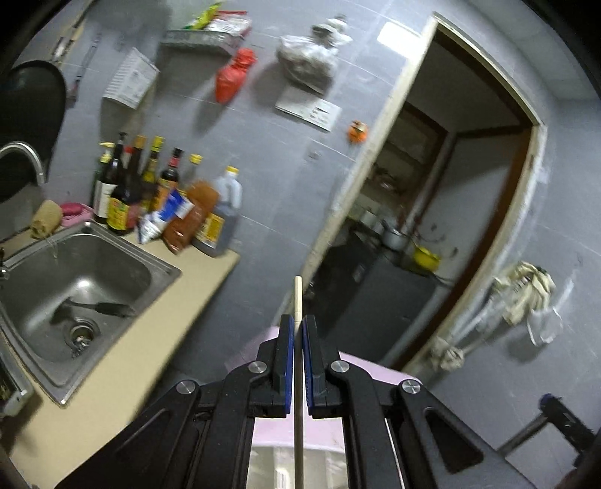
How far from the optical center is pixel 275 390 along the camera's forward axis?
0.244ft

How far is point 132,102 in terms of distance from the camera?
405 millimetres

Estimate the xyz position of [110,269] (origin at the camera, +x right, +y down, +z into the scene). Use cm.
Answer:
(-49.1, 1.9, 46.5)

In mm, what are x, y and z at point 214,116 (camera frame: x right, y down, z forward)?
(-250, -443, 571)

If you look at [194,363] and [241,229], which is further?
[194,363]

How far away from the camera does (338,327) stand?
1.269 m

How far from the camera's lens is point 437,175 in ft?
5.377

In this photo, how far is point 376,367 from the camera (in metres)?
0.528

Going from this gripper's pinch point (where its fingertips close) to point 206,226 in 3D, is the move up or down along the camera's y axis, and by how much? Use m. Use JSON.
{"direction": "up", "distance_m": 0.134}

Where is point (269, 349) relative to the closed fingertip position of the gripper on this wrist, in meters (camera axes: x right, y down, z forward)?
(-0.012, 0.004, -0.032)

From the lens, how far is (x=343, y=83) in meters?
0.525

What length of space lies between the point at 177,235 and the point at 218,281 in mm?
170

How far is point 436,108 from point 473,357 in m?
1.972

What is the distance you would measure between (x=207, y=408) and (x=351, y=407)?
0.049 meters

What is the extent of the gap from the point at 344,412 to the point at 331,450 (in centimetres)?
17.9

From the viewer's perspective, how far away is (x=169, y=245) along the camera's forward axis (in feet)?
1.824

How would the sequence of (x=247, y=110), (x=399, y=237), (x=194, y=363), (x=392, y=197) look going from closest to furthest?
(x=247, y=110) → (x=194, y=363) → (x=399, y=237) → (x=392, y=197)

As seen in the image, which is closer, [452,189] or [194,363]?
[194,363]

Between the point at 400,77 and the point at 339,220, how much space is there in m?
0.537

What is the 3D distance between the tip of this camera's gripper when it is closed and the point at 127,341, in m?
0.321

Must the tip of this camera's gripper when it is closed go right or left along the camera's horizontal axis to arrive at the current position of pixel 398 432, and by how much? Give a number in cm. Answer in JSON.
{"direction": "right", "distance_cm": 3.5}

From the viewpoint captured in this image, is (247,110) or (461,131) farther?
(461,131)

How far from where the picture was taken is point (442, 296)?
1.161m

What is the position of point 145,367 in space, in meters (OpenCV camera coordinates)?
(-0.225, 0.156, 0.265)

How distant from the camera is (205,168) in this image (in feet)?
2.078

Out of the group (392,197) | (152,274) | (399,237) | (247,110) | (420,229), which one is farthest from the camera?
(392,197)

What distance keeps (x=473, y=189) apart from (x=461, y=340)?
1015mm
